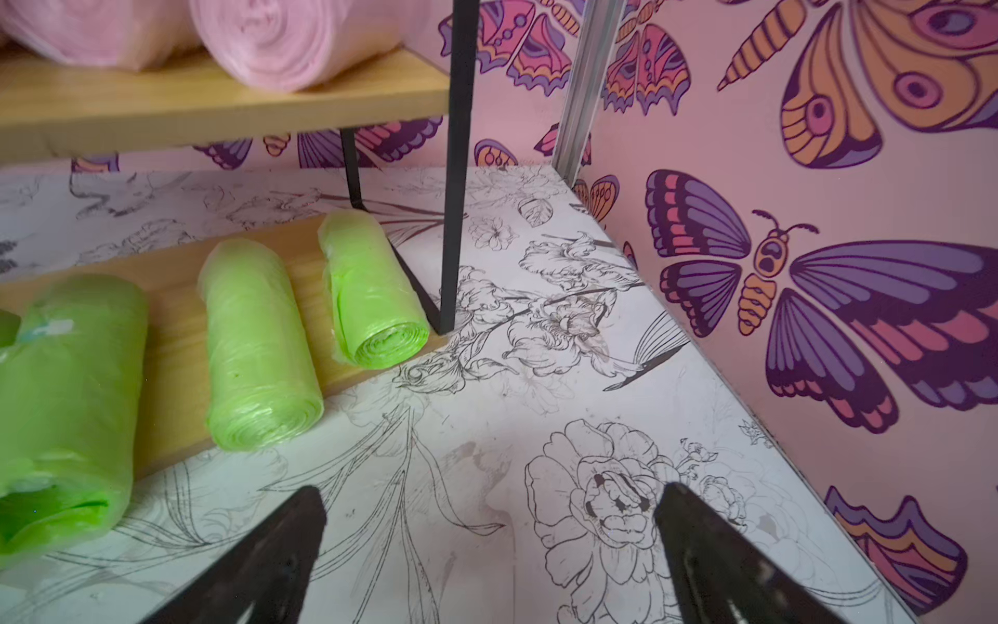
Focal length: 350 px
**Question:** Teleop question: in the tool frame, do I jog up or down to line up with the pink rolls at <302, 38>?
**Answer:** up

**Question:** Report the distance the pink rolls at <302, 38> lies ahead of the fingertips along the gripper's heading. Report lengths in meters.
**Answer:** 0.091m

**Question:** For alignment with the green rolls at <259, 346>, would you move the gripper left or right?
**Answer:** left

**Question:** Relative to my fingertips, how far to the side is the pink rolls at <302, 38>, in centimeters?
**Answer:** 6.9cm to the left

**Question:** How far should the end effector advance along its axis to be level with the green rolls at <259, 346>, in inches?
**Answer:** 4.3in

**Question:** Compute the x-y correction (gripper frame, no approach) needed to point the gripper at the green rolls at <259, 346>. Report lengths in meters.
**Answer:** 0.136m to the left and 0.023m down

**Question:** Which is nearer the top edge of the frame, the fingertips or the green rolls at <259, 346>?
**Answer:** the green rolls at <259, 346>

